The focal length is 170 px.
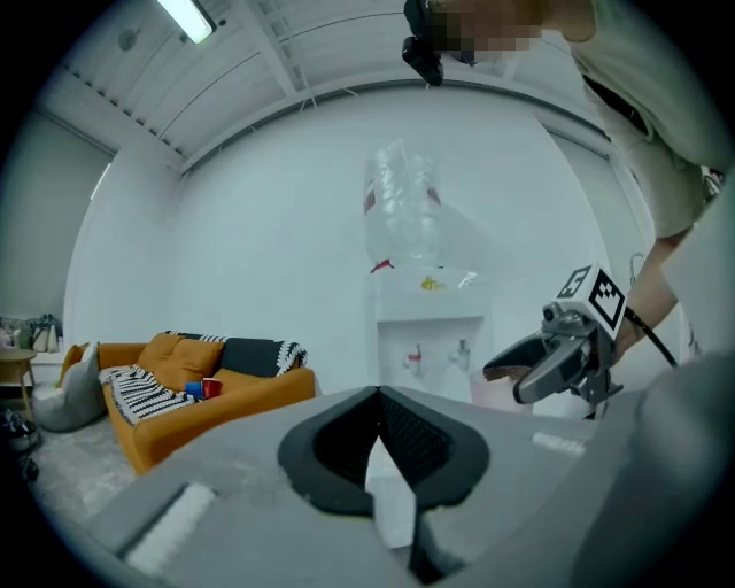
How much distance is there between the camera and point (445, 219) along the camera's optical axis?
714 mm

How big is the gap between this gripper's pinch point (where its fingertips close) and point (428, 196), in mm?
452

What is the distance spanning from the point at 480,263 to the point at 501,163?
2.194 ft

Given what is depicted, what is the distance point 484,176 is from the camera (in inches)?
27.76

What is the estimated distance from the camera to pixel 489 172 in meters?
0.701

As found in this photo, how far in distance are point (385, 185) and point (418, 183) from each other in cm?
8.9

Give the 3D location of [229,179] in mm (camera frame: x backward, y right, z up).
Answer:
(-1100, -1240, 1030)

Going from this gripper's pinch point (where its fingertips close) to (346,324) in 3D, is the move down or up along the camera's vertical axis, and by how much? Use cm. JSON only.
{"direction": "down", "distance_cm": 6.8}

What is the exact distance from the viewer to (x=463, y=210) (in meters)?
0.704

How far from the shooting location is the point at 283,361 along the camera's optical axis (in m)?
0.659

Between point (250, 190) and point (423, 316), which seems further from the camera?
point (250, 190)

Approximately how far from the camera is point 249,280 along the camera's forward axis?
2.884 feet

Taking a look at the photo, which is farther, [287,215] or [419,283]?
[287,215]

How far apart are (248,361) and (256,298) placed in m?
0.342

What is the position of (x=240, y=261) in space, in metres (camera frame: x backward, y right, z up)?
(-0.915, -0.800, 0.218)

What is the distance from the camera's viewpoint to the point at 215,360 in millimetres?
691

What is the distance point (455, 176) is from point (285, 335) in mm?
1174

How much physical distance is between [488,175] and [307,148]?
1.165m

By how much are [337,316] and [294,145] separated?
1314 millimetres

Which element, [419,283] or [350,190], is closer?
[419,283]

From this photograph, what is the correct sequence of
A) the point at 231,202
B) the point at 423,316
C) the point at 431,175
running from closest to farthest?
1. the point at 423,316
2. the point at 431,175
3. the point at 231,202

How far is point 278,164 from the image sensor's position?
98.6 cm

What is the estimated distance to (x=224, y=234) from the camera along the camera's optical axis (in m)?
0.989

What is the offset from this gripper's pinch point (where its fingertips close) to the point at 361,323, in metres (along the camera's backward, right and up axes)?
(-0.616, -0.046, -0.061)

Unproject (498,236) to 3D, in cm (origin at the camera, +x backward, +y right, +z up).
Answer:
(-66.2, 58.9, 27.7)

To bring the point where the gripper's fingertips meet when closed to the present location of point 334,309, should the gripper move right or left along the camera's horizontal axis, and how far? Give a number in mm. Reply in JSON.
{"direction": "left", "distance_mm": 164}

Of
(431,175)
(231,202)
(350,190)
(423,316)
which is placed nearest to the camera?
(423,316)
